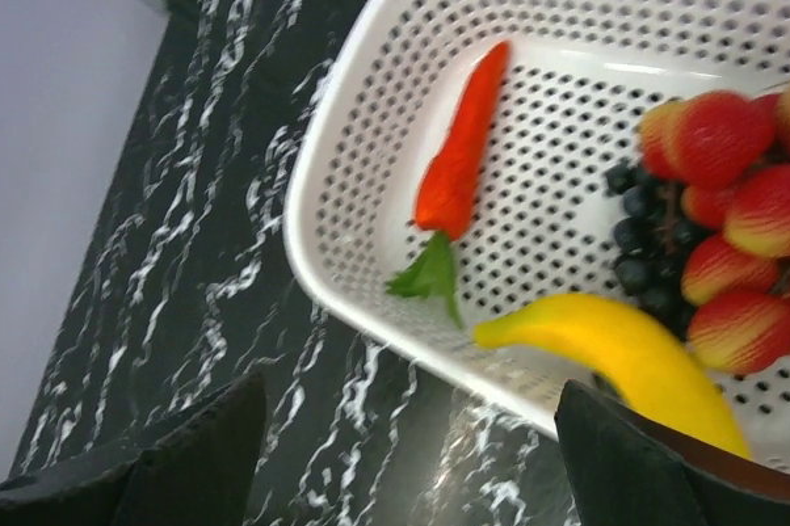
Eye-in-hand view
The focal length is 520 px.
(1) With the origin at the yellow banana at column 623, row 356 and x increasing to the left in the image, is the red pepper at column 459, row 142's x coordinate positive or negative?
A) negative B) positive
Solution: B
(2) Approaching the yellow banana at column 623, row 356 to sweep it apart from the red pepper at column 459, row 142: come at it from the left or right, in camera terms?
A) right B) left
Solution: B
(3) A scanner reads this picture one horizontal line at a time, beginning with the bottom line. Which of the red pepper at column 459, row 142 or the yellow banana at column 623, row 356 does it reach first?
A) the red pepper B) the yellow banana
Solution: B
